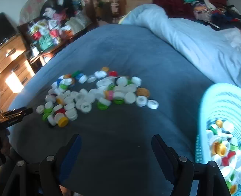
Input: depth from camera for the surface at (x=167, y=163)
A rough figure will do. Tell me briefly.
Output: The depth of the surface at (x=167, y=163) is 7 centimeters.
Input: Please report the distance between the lens and the surface at (x=36, y=161). A rough figure will do. Tell me briefly.
Output: The surface at (x=36, y=161) is at a depth of 20 centimeters.
Input: If I'm looking through this camera, how far away is the surface at (x=55, y=105)? A rough figure will do. Use a full sentence.
Output: The surface at (x=55, y=105) lies at roughly 33 centimeters from the camera.
Input: please estimate depth for the surface at (x=52, y=158)
A rough figure will do. Tell me briefly.
Output: The depth at the surface at (x=52, y=158) is 6 centimeters.
